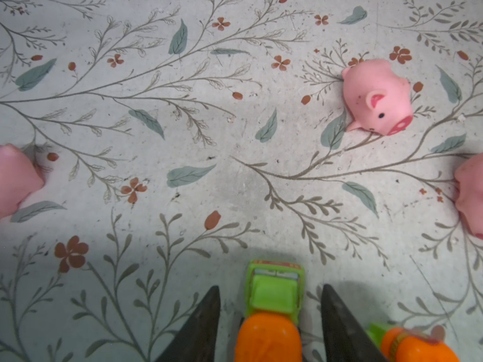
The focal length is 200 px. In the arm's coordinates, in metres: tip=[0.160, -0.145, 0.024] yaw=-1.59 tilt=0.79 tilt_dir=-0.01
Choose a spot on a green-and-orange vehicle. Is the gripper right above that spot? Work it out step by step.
Green-and-orange vehicle: pixel (273, 297)
Spot straight below the gripper: (268, 298)
Offset right in the image ≈ 0.002 m
Offset up in the image ≈ 0.002 m
Image right, in the arm's axes = (cos(yaw), sin(yaw)) = (cos(-1.59), sin(-1.59)) = (-0.019, -1.000)
Image up, in the arm's axes = (-sin(yaw), cos(yaw)) = (1.000, -0.019)
Move = offset right · image right + offset up · image up = 0.002 · (-0.019, -1.000) + 0.002 · (1.000, -0.019) = (0.002, -0.002) m
Target = tip + move = (0.160, -0.145) + (0.002, -0.002) = (0.162, -0.147) m
Distance to move = √(0.002² + (-0.002)²) = 0.003 m
Lined up (within 0.02 m)? 0.003 < 0.02, so yes
